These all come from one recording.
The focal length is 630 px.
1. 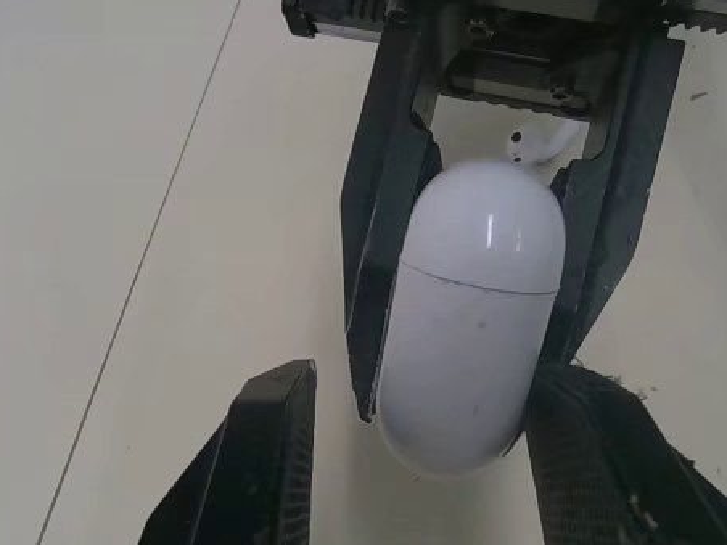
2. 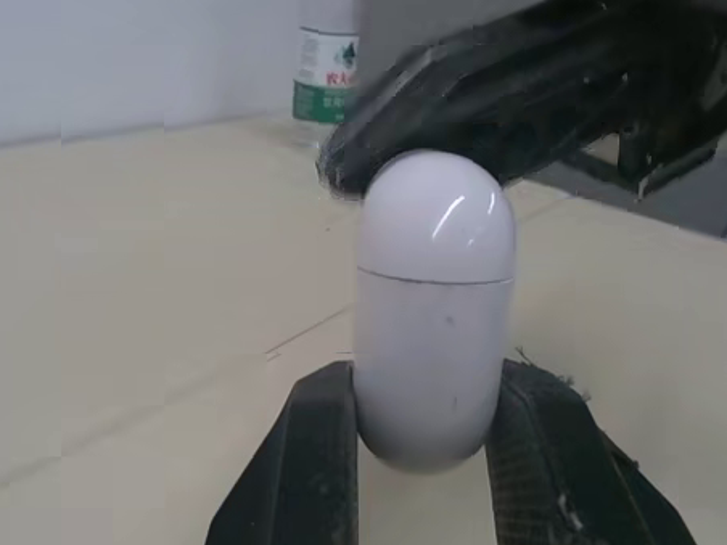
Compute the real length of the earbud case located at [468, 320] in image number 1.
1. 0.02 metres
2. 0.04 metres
2. 0.04 metres

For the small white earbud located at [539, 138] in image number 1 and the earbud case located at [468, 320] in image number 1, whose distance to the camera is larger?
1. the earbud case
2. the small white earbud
2. the small white earbud

